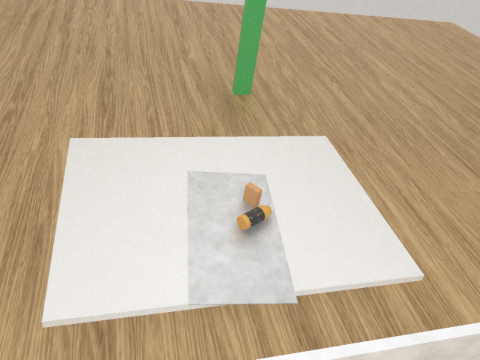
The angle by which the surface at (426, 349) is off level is 90 deg.
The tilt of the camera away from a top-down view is 52 deg.
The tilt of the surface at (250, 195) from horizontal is 90 deg.
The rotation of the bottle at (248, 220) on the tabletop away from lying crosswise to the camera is 40 deg.
